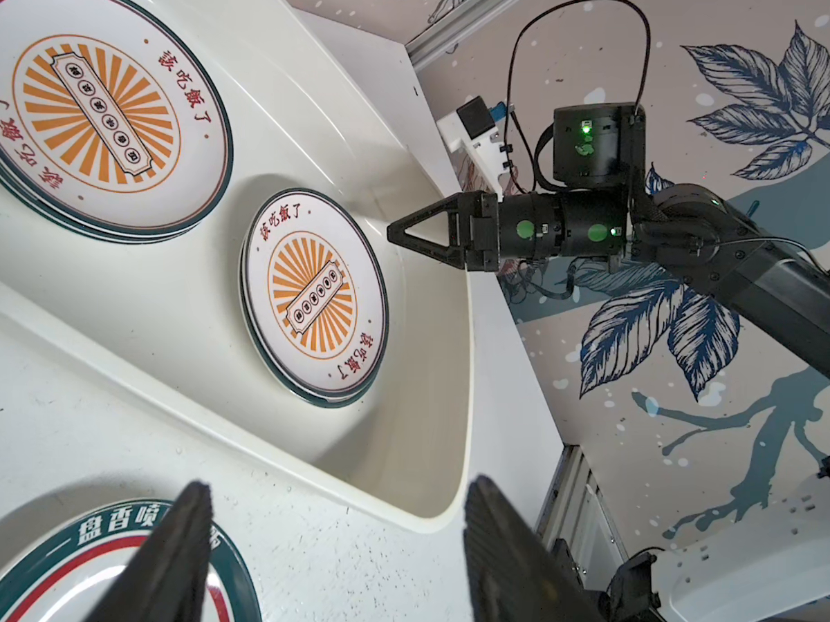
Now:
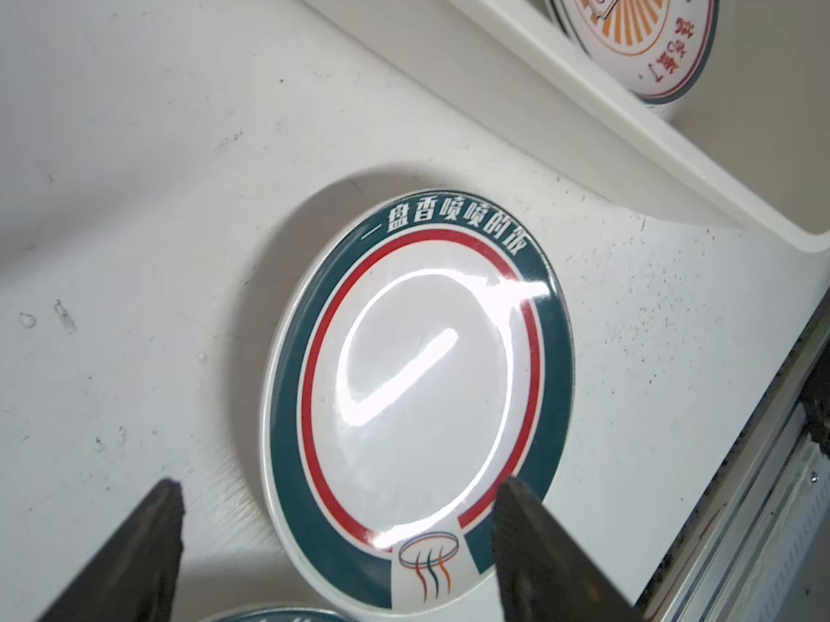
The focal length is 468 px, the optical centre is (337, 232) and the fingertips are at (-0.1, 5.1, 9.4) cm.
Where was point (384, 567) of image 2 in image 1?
out of view
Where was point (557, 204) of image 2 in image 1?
[264, 497]
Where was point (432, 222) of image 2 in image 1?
[128, 530]
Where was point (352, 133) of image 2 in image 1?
[64, 450]
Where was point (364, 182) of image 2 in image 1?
[68, 494]
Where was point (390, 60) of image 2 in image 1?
[109, 390]
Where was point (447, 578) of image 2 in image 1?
out of view
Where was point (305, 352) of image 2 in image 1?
out of view
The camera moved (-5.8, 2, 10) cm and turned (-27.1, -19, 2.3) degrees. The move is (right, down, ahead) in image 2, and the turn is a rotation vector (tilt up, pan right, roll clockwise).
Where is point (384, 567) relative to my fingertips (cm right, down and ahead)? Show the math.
Match in image 1: out of view, so can't triangulate
Depth ≈ 20.8 cm
Right of the camera ≈ 2.1 cm
Down from the camera ≈ 13.9 cm
From the fingertips = (right, down, depth) - fingertips = (2.1, 13.9, 20.8) - (-0.1, 5.1, 9.4) = (2.2, 8.8, 11.4) cm
Is that point where the fingertips would close? no
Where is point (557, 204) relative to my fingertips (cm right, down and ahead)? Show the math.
Match in image 1: (264, 497)
Lens distortion: small
Without the rotation = (264, 497) rotated by (27.1, 19, -2.3) degrees = (428, 250)
Parallax in x = 428 - 557 = -129 px
Pixels from centre = 428 - 337 = 91 px
Depth = (focal length · move right - pixels from centre · move ahead) / parallax = (468 · (-5.8) - 91 · 10) / (-129) = (-2714.4 - 910) / (-129) = -3624.4 / (-129) = 28.1 cm
Right of the camera ≈ 13.2 cm
Down from the camera ≈ -1.5 cm
From the fingertips = (right, down, depth) - fingertips = (13.2, -1.5, 28.1) - (-0.1, 5.1, 9.4) = (13.3, -6.6, 18.7) cm
Is that point where the fingertips would close? no
